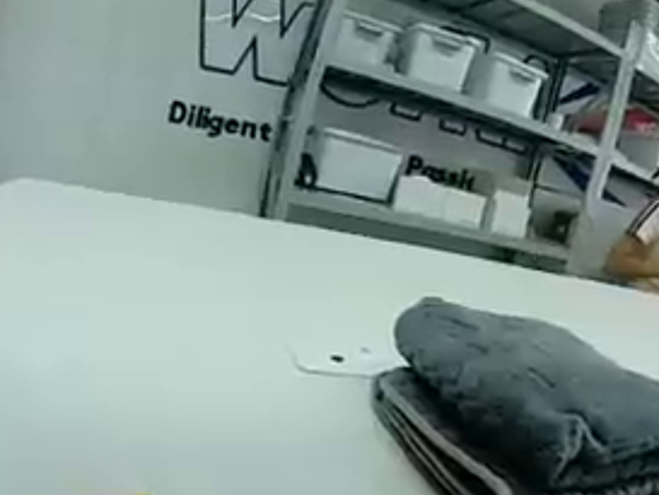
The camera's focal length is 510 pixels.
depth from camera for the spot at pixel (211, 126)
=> It's 249.7 cm away.
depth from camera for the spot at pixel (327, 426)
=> It's 27.4 cm away.
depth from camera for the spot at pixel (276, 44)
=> It's 246.6 cm away.
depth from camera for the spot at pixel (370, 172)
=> It's 233.1 cm away.
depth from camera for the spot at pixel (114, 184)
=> It's 242.4 cm away.
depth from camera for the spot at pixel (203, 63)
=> It's 240.5 cm away.
